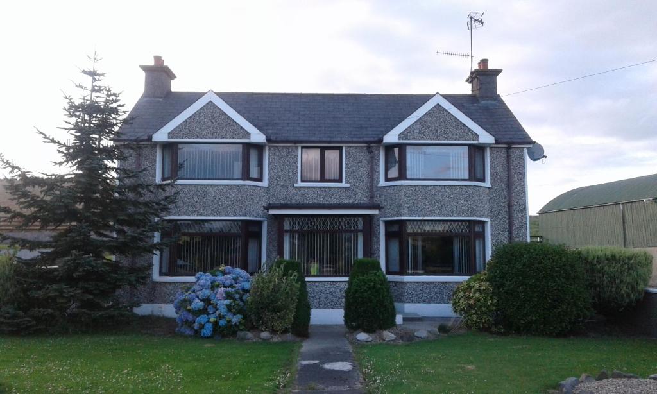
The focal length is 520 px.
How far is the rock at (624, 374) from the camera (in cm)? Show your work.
Endpoints: (610, 376), (637, 376)
Real span ≈ 40.0 cm
Apparent span = 637 − 610 = 27 px
Depth = focal length × real span ÷ apparent span = 520 × 40.0 ÷ 27 = 770.4 cm
